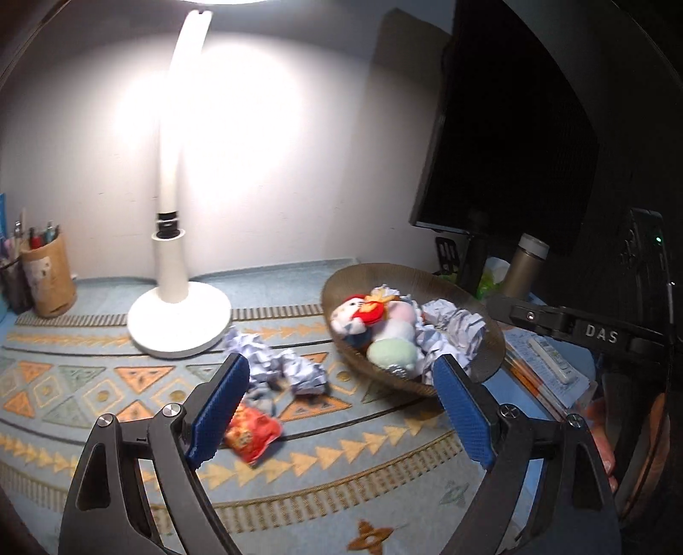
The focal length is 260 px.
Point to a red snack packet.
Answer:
(252, 431)

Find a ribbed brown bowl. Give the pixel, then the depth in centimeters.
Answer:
[487,342], 33.2 centimeters

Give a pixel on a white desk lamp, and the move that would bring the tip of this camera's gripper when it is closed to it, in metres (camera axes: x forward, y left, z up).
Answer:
(179, 316), offset (0.178, 0.215, -0.008)

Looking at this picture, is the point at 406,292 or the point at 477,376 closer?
the point at 477,376

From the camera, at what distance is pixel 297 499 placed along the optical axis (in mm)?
169

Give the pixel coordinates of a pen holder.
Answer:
(47, 278)

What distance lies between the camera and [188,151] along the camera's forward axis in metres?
0.298

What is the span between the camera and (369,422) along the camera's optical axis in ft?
0.846

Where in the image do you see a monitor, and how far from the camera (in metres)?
(512, 128), 0.328 metres

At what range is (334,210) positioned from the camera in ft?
1.453

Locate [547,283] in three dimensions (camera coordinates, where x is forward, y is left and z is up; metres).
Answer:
(0.466, -0.482, 0.004)

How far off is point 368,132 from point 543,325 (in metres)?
0.391

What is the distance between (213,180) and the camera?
0.337 meters

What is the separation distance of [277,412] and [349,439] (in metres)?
0.080

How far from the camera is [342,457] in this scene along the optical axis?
0.705 feet

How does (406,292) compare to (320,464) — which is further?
(406,292)

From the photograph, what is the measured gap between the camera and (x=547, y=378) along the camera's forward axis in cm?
32.0

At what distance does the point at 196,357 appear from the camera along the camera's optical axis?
0.917ft

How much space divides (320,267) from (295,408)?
0.934ft

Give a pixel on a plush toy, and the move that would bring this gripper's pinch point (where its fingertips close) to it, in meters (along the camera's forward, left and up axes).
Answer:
(363, 316), offset (0.147, -0.027, 0.001)

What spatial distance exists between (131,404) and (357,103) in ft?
1.692

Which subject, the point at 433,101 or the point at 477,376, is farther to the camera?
the point at 433,101

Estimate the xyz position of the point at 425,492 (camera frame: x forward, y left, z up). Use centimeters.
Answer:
(18.6, -8.5, -20.2)
